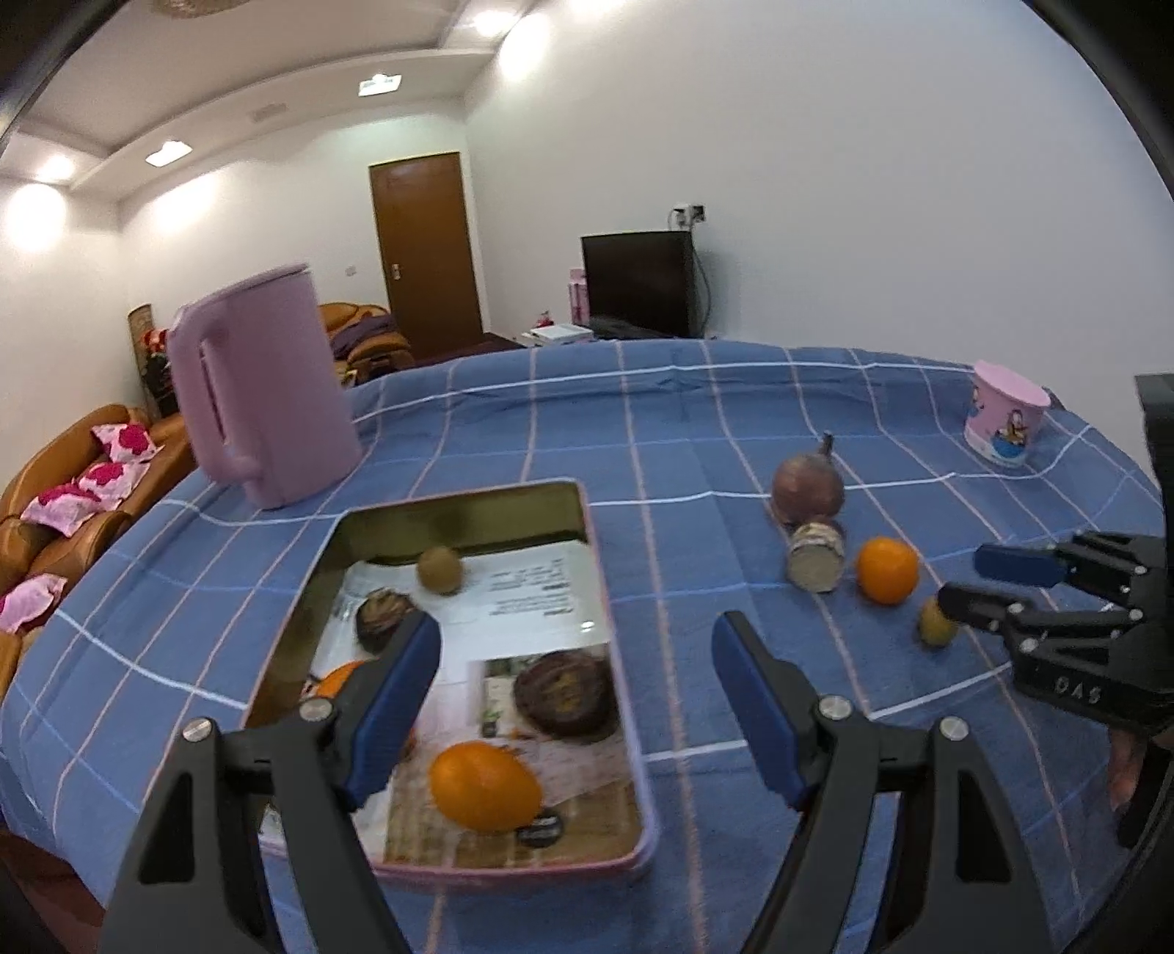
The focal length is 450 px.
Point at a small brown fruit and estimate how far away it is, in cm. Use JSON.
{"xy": [438, 568], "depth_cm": 23.7}
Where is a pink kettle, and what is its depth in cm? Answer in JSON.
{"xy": [263, 402], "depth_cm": 31.6}
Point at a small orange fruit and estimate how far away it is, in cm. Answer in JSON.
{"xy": [483, 789], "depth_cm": 12.5}
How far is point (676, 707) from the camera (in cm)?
17.4
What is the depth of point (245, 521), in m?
0.342
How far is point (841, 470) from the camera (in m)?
0.321
